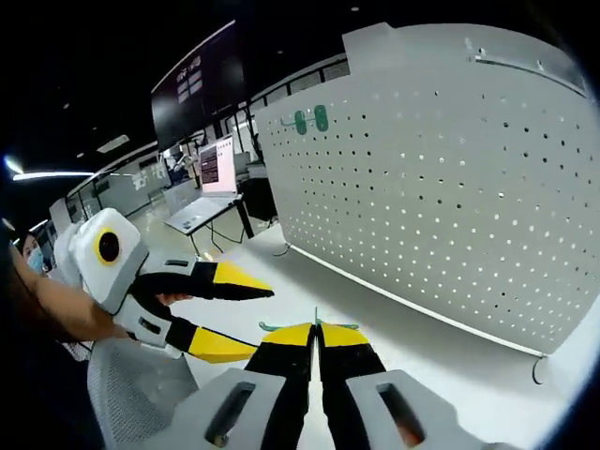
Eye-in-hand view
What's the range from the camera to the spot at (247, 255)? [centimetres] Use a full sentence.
The z-distance from the camera to the spot at (247, 255) is 56.0cm.
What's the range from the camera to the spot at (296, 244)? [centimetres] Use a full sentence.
The z-distance from the camera to the spot at (296, 244) is 52.4cm.
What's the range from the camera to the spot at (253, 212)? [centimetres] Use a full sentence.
The z-distance from the camera to the spot at (253, 212) is 294.4cm.
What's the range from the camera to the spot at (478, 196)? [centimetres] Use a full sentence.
The z-distance from the camera to the spot at (478, 196) is 16.1cm.
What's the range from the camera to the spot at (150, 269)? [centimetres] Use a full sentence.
The z-distance from the camera to the spot at (150, 269) is 12.7cm.
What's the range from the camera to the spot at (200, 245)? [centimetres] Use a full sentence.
The z-distance from the camera to the spot at (200, 245) is 253.0cm.
